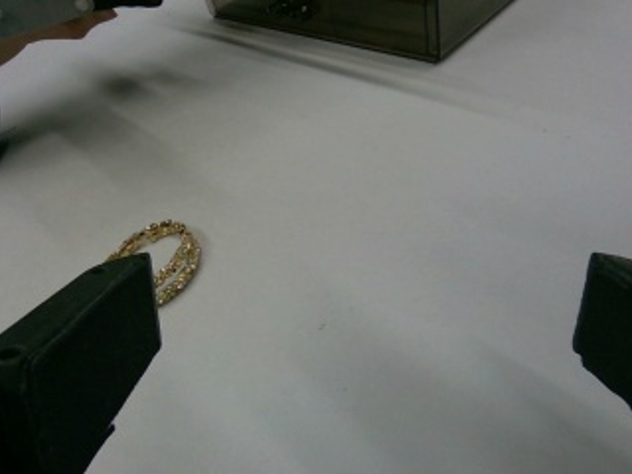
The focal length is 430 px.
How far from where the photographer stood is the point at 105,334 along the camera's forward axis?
0.231 ft

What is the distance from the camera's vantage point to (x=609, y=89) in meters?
0.191

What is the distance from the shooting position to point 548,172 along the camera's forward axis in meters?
0.168

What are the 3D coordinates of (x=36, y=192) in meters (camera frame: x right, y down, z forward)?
(-0.163, -0.026, 0.252)

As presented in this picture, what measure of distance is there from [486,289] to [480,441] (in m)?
0.048

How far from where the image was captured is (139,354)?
0.264 ft

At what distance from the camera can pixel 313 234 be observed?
0.579 ft

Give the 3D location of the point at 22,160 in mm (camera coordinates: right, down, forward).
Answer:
(-192, -50, 282)

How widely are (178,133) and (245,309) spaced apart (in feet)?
0.468

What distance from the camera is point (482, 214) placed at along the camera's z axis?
0.162 metres

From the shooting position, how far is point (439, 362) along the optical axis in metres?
0.129

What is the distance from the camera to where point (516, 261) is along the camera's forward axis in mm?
145

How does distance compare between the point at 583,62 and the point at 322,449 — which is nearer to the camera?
the point at 322,449

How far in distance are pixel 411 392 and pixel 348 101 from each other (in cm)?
16.3

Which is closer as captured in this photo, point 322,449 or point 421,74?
point 322,449

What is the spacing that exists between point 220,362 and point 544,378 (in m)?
0.101

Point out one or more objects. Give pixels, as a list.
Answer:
- bracelet [162,259]

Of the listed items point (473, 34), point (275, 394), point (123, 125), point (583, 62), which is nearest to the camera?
point (275, 394)
